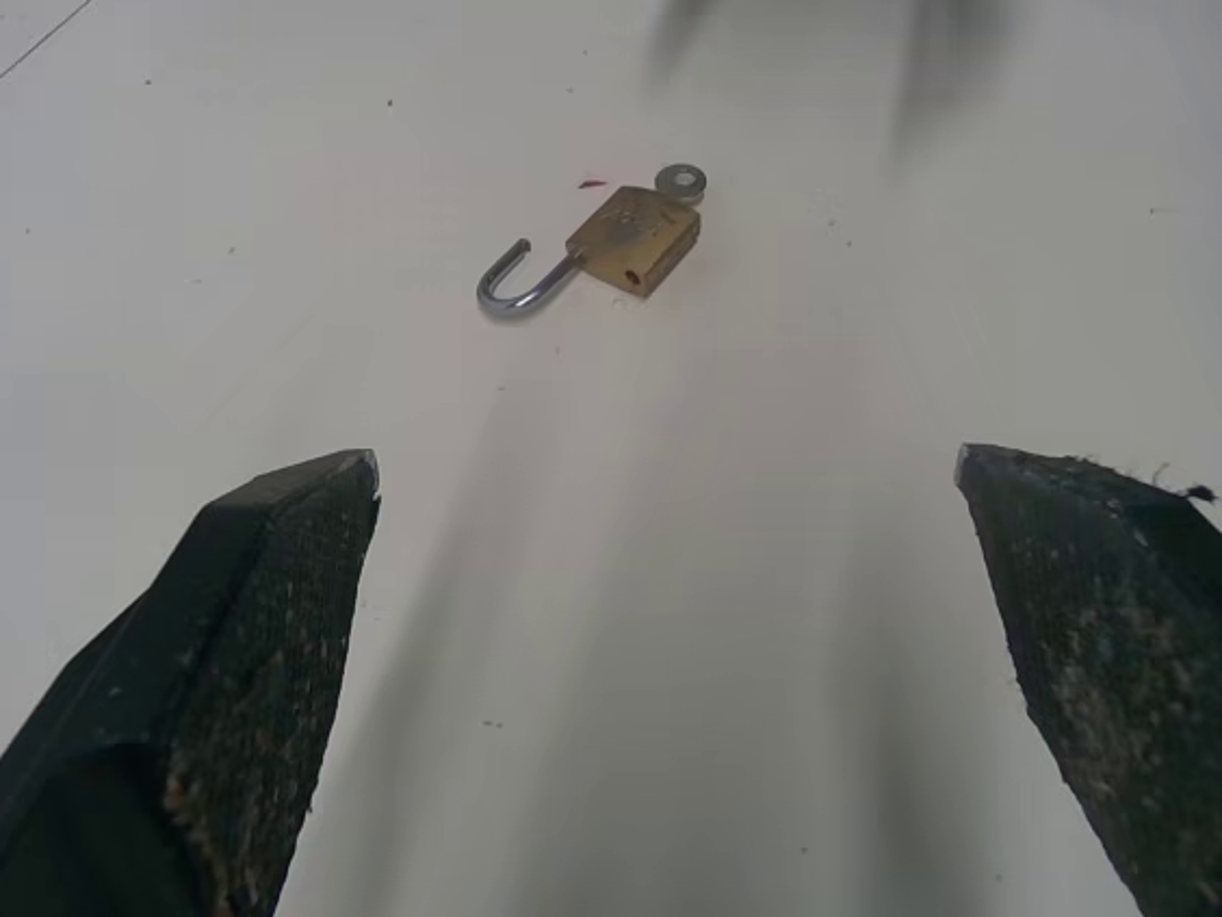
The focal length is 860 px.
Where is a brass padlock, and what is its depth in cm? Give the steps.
Pixel: (631, 243)
Edge pixels: (490, 315), (696, 210)
Size in pixels = √((696 − 490)² + (315 − 210)²) = 231 px
Physical size ≈ 5.3 cm
Distance from the camera = focal length × physical size / size in pixels = 860 × 5.3 / 231 = 19.7 cm
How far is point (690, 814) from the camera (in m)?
0.134
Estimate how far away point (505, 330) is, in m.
0.192
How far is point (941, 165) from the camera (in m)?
0.199
